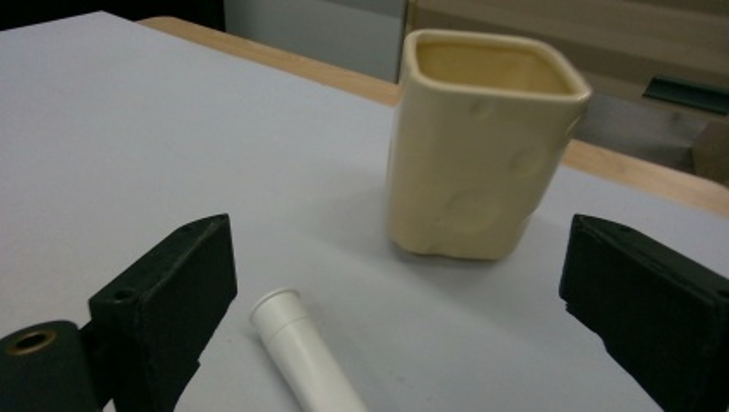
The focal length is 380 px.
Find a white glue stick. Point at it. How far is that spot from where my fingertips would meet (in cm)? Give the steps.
Where the fingertips would meet: pixel (393, 227), depth ~ 11.2 cm
White glue stick: pixel (289, 335), depth ~ 16.1 cm
Ahead = object depth - fingertip depth = 16.1 - 11.2 = 4.9 cm
Right of the fingertips ~ -4.1 cm
Down from the fingertips ~ 5.0 cm
Straight-line distance = sqrt(ahead**2 + right**2 + down**2) = sqrt(4.9**2 + (-4.1)**2 + 5.0**2) = 8.1 cm
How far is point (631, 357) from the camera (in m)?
0.075
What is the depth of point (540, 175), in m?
0.179
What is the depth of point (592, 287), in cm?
8.5
